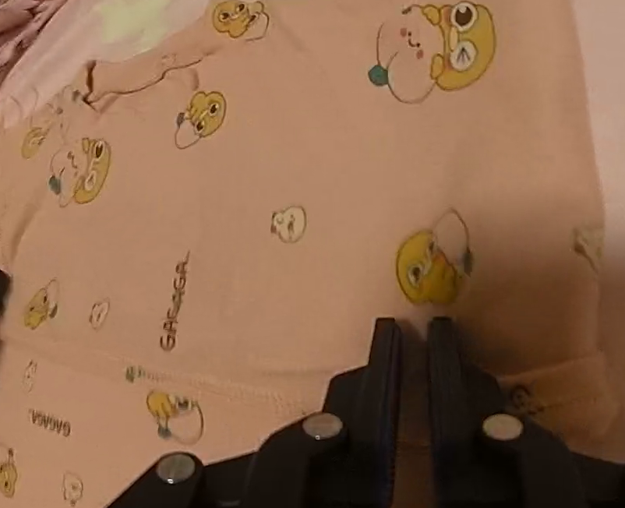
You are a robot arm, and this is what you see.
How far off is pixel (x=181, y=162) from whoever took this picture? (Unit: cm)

Around 18.8 centimetres.

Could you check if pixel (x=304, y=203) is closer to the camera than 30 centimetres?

Yes

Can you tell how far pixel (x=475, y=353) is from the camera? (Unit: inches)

4.2 inches from the camera.

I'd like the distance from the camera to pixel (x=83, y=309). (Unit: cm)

Its depth is about 18.1 centimetres.

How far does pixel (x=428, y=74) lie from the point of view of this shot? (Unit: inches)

The depth is 5.8 inches.

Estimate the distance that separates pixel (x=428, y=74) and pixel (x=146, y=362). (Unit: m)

That's roughly 0.135 metres.

